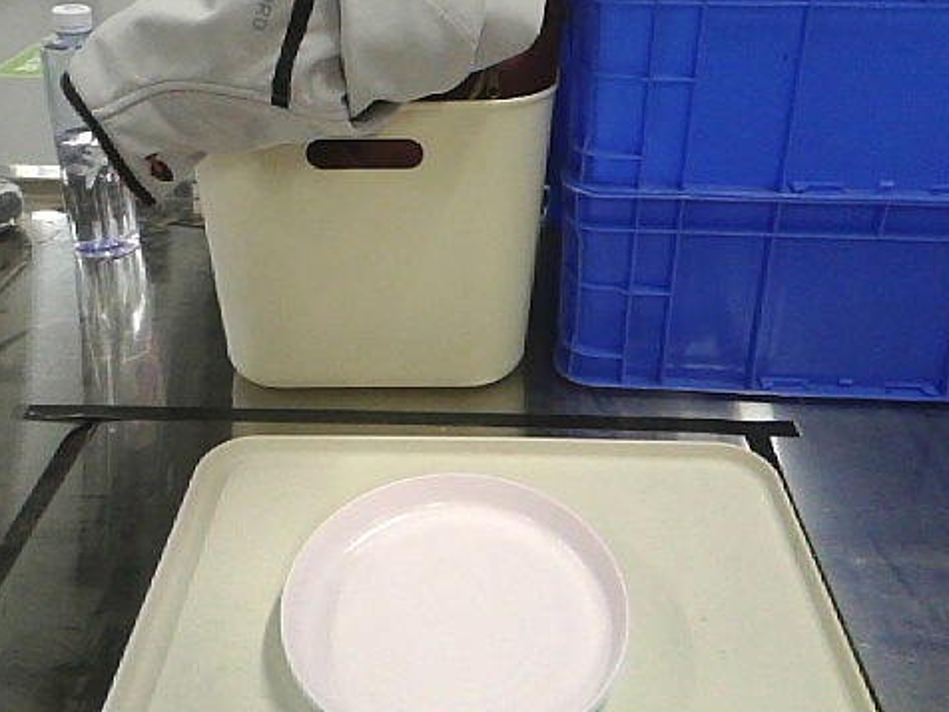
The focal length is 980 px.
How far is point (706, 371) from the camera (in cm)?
72.4
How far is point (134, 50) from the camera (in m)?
0.539
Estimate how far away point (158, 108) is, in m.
0.543
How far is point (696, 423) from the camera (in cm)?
71.3
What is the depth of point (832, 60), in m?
0.628
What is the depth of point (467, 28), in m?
0.544
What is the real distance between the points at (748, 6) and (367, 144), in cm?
25.8
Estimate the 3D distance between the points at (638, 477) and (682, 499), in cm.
3.2
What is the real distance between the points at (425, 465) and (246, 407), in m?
0.161
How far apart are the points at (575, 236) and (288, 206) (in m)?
0.205
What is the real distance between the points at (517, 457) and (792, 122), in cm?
28.6
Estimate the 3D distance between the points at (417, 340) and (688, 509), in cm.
21.9
